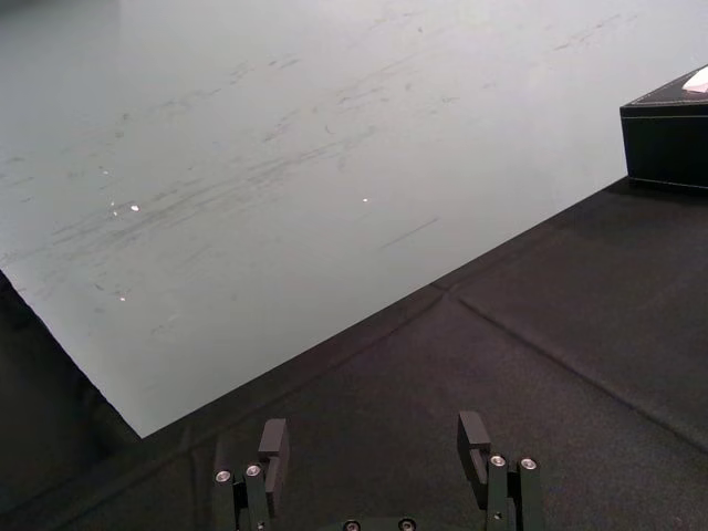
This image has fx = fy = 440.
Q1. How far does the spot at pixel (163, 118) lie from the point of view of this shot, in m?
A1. 0.638 metres

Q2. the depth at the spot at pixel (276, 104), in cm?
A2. 67.4 centimetres

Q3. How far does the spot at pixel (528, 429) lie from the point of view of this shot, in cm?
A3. 31.8 centimetres

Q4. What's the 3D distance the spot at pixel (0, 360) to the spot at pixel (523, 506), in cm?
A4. 68.0 centimetres

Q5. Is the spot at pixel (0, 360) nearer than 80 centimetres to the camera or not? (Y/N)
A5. Y

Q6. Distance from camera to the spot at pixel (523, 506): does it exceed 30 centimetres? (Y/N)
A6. N

